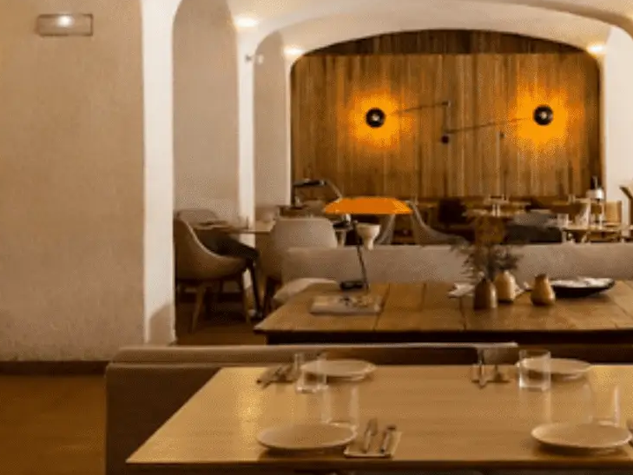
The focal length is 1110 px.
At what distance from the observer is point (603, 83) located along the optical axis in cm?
1457

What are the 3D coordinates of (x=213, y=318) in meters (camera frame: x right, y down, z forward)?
(-0.89, 0.71, 9.97)

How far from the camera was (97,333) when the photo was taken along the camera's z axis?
745 cm

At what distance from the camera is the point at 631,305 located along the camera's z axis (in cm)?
509

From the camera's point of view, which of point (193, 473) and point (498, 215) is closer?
point (193, 473)

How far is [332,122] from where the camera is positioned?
615 inches

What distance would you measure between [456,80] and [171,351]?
11.8m

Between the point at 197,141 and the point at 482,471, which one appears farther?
the point at 197,141

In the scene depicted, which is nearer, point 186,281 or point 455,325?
point 455,325

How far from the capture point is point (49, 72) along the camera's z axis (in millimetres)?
7370

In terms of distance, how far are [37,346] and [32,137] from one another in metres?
1.35

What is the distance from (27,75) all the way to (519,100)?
30.2 feet

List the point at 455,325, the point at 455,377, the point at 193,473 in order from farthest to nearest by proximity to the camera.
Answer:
the point at 455,325 → the point at 193,473 → the point at 455,377

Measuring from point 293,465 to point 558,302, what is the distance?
3.08m

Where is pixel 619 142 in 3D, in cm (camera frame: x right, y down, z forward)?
(403, -126, 1438)

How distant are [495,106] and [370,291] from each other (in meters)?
10.0

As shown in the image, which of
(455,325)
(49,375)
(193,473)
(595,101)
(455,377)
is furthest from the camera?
(595,101)

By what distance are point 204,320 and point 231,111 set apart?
8.98 ft

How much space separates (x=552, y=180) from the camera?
15.3 m

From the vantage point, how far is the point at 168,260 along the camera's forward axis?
7.97 m

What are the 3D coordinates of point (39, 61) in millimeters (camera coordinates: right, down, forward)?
(-1766, -1140, 7375)

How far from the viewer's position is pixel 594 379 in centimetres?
323

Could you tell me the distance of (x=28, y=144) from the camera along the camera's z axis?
741 centimetres
